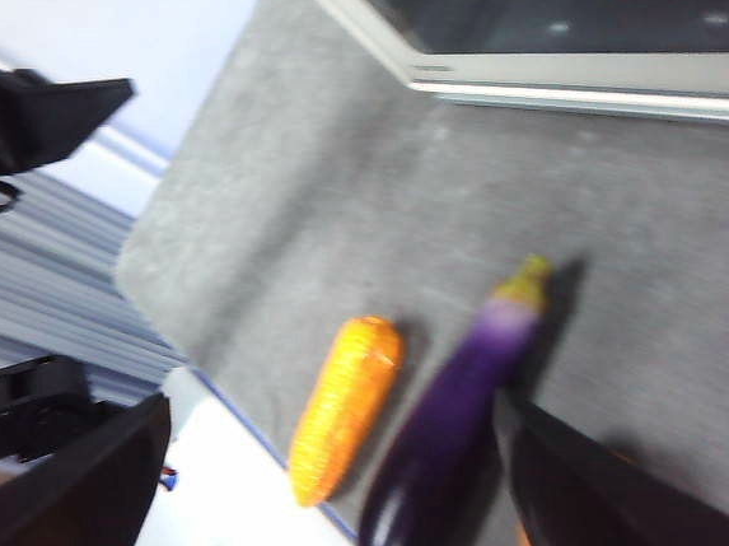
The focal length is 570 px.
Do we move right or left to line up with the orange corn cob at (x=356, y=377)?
right
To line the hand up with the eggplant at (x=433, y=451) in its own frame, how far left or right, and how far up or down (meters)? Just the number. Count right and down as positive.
[0.055, 0.136]
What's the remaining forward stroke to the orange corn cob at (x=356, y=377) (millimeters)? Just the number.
222
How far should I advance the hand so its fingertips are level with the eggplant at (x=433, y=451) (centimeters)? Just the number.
15.6
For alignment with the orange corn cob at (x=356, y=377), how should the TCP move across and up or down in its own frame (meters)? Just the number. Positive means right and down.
[0.016, 0.130]
